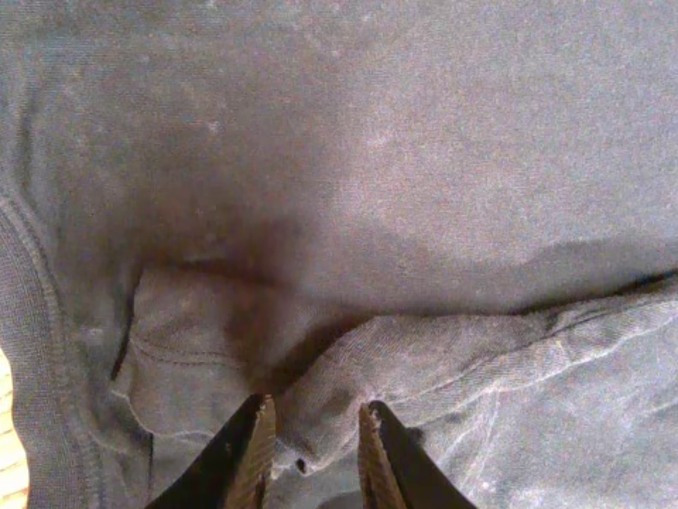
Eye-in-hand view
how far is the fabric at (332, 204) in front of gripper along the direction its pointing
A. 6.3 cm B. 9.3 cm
A

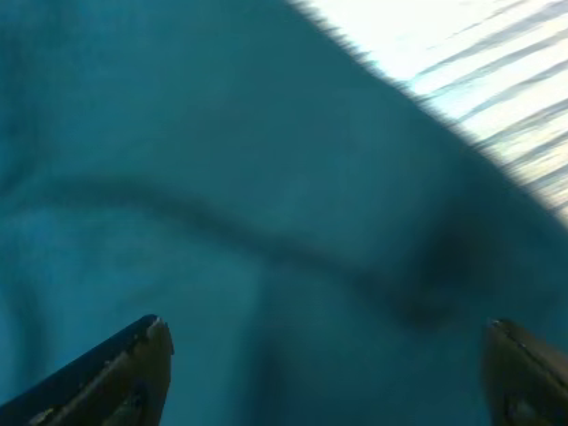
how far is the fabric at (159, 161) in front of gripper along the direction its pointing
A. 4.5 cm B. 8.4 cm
B

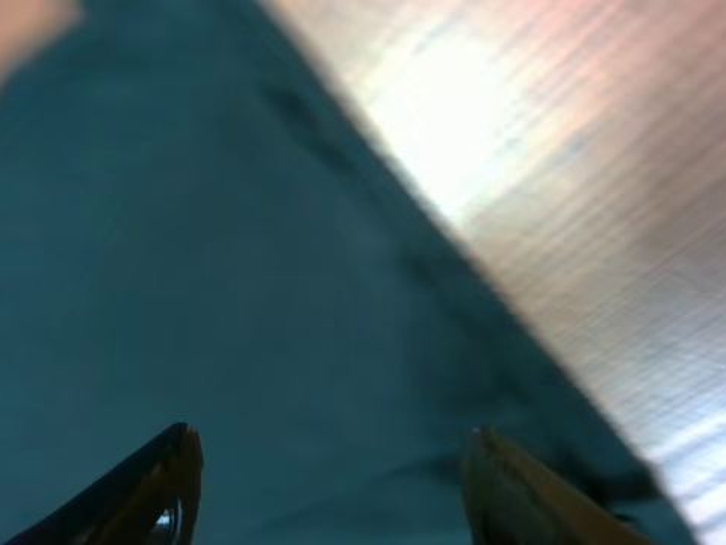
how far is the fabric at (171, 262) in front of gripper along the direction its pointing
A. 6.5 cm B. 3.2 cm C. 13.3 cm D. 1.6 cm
C

